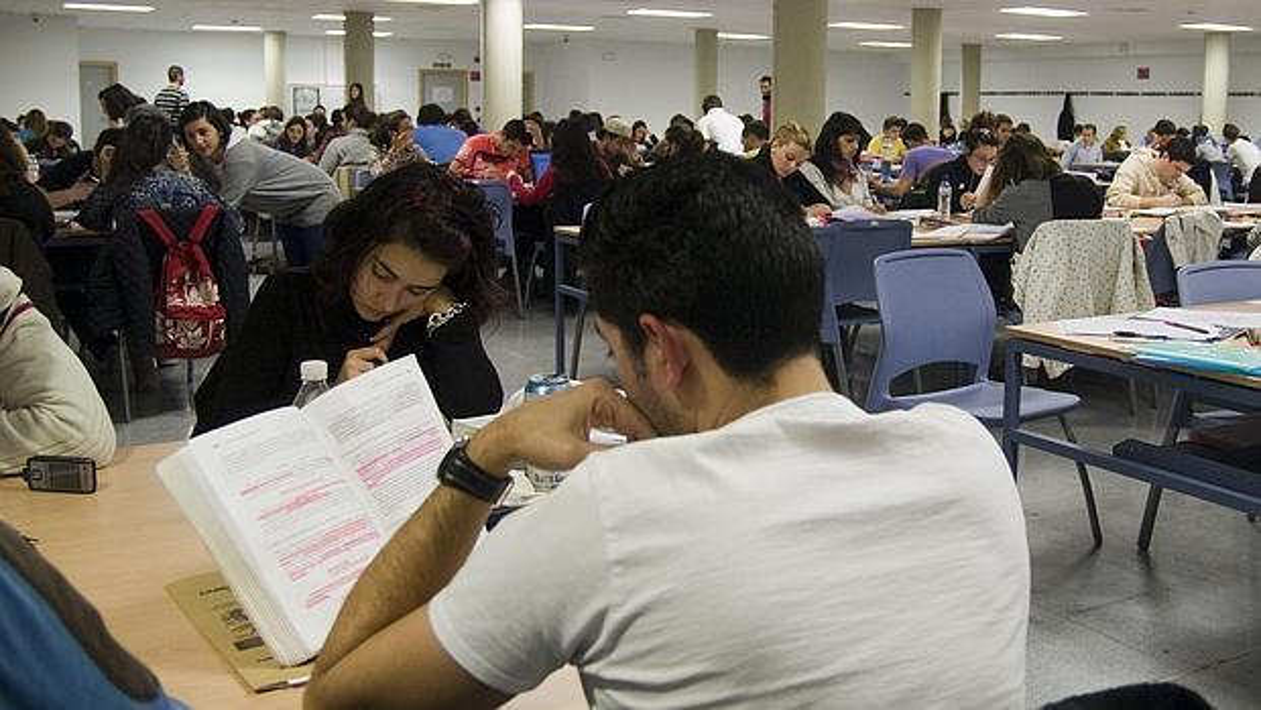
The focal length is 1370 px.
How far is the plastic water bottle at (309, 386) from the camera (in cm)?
190.0
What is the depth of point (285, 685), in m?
1.45
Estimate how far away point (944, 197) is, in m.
7.38
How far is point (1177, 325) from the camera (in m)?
3.56
